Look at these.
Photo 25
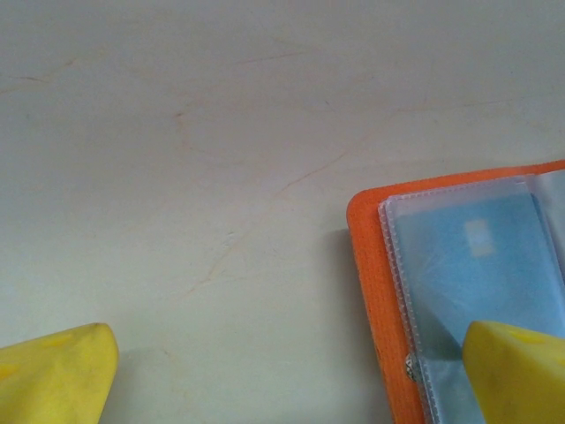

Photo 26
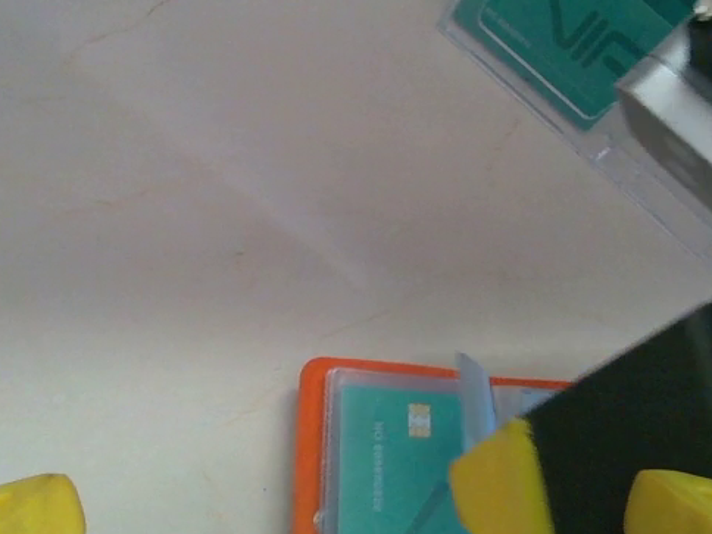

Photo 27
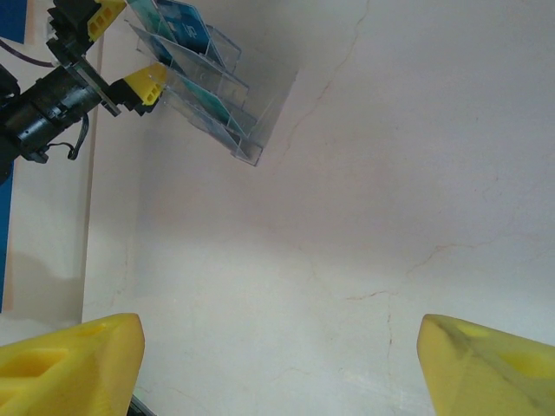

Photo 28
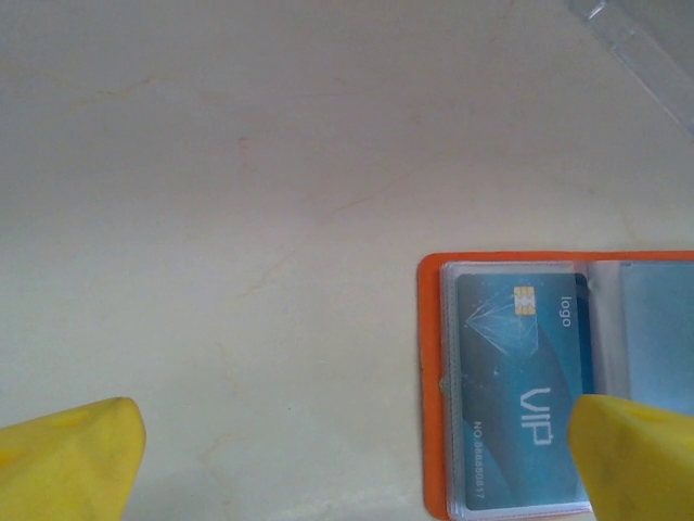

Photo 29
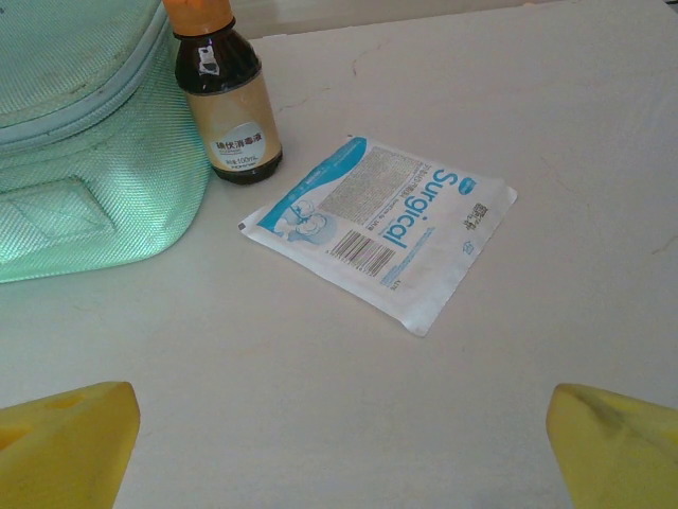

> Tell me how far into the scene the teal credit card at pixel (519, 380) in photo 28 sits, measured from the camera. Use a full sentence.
From the look of it, the teal credit card at pixel (519, 380) in photo 28 is 16.0 centimetres from the camera.
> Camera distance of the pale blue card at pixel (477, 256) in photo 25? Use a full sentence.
The pale blue card at pixel (477, 256) in photo 25 is at a depth of 10.1 centimetres.
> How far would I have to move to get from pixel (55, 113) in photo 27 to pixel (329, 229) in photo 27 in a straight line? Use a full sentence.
Measured point to point, pixel (55, 113) in photo 27 and pixel (329, 229) in photo 27 are 34.4 centimetres apart.
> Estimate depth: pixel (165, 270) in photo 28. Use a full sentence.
Along the camera's viewing axis, pixel (165, 270) in photo 28 is 15.5 centimetres out.
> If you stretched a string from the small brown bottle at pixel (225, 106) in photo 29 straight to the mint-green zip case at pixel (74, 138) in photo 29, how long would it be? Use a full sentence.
The estimated distance from the mint-green zip case at pixel (74, 138) in photo 29 to the small brown bottle at pixel (225, 106) in photo 29 is 7.0 centimetres.
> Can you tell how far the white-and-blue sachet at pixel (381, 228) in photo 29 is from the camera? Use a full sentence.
The distance between the lens and the white-and-blue sachet at pixel (381, 228) in photo 29 is 20.5 centimetres.
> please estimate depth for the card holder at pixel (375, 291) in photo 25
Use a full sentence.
The camera depth at the card holder at pixel (375, 291) in photo 25 is 9.9 centimetres.
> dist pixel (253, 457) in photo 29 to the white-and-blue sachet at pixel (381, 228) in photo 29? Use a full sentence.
distance from pixel (253, 457) in photo 29 to the white-and-blue sachet at pixel (381, 228) in photo 29 is roughly 11.5 centimetres
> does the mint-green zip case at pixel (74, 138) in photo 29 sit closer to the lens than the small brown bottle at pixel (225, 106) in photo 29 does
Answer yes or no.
yes
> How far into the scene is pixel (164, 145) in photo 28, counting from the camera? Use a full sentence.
The z-distance from the camera to pixel (164, 145) in photo 28 is 16.0 centimetres.
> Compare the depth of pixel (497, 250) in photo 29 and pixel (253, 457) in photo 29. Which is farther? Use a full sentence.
Between pixel (497, 250) in photo 29 and pixel (253, 457) in photo 29, the greater distance from the camera belongs to pixel (497, 250) in photo 29.
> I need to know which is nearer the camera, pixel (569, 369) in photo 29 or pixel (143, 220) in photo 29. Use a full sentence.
Pixel (569, 369) in photo 29 and pixel (143, 220) in photo 29 differ in depth, and the closer of them is pixel (569, 369) in photo 29.
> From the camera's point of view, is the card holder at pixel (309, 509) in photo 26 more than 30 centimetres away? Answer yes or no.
no
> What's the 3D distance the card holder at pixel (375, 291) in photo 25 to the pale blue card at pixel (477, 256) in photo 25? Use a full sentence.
The vector from the card holder at pixel (375, 291) in photo 25 to the pale blue card at pixel (477, 256) in photo 25 has a length of 3.2 centimetres.
